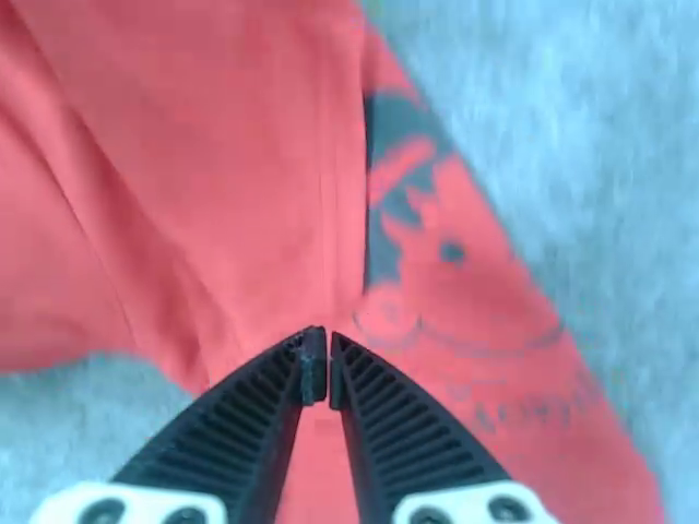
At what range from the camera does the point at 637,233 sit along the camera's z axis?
0.18 m

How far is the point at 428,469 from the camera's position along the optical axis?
0.08m

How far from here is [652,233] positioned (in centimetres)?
18.6

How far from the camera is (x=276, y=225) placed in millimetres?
178

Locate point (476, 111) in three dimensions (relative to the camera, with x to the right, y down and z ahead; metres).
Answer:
(0.040, -0.052, 0.169)

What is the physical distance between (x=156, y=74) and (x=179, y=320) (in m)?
0.09

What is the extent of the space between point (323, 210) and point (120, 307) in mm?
84

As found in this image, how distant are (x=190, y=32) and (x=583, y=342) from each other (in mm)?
183

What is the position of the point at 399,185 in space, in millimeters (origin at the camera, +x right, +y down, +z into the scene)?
(14, -28, 175)

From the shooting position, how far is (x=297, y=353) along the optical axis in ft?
0.39

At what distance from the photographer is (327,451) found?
0.21m

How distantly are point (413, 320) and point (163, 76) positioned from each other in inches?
4.82

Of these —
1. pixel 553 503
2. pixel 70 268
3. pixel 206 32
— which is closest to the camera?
pixel 206 32

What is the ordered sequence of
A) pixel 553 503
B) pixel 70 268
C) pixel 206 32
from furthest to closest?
pixel 553 503 → pixel 70 268 → pixel 206 32

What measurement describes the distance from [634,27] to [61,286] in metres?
0.22

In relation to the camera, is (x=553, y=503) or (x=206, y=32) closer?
(x=206, y=32)

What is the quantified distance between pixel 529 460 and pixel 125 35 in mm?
224

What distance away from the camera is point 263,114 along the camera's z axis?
0.546 ft

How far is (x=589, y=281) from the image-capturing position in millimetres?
191

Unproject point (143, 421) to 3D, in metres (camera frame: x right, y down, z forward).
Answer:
(-0.089, 0.066, 0.204)

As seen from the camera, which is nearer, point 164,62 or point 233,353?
point 164,62

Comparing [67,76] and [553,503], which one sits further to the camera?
[553,503]

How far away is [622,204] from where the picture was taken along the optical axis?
182 millimetres
